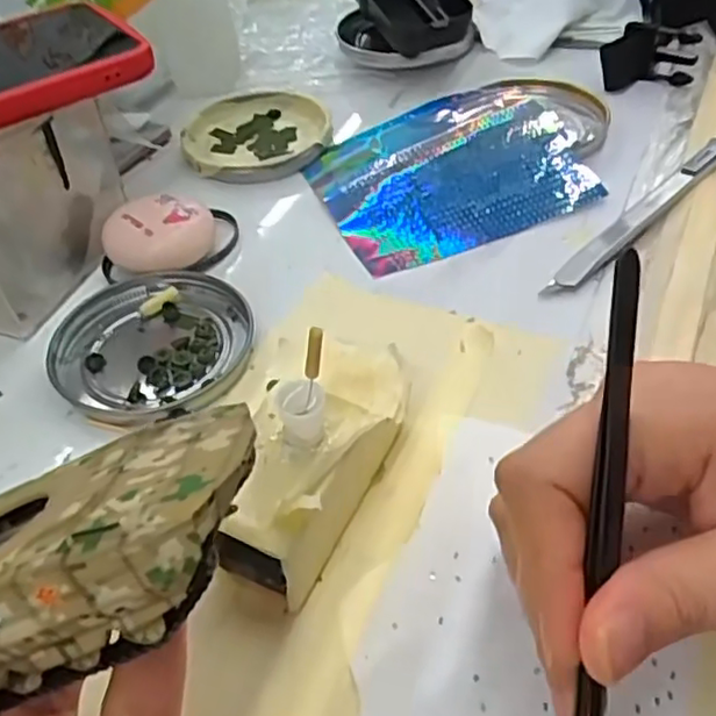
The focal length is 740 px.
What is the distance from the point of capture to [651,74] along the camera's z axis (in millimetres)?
435

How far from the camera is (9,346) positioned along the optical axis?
30.9cm

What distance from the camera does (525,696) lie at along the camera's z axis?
198 mm

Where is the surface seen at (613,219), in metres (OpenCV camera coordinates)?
(0.117, -0.063, 0.339)

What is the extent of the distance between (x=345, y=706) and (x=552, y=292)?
184mm

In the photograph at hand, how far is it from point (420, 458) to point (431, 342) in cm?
5.5

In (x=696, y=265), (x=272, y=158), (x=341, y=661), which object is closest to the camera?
(x=341, y=661)

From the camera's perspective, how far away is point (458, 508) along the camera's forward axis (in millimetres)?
242

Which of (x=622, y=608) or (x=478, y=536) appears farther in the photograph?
(x=478, y=536)

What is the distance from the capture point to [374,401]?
0.231 meters

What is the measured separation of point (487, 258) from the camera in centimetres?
32.9

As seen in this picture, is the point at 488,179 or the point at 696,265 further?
the point at 488,179

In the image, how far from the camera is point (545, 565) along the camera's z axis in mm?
167

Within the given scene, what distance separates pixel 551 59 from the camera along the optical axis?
0.460m

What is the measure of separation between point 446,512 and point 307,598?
5.3 cm

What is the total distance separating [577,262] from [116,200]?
0.212m

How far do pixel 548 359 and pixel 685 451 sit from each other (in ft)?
0.394

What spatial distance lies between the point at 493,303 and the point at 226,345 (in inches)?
4.40

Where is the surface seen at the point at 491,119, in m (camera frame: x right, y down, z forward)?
(0.069, -0.123, 0.383)

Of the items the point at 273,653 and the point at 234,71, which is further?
the point at 234,71

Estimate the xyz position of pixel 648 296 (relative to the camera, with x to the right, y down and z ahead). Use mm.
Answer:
(119, -25, 305)

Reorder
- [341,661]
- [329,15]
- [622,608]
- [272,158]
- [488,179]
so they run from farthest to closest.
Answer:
[329,15] → [272,158] → [488,179] → [341,661] → [622,608]

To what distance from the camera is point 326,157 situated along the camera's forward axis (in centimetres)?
38.8
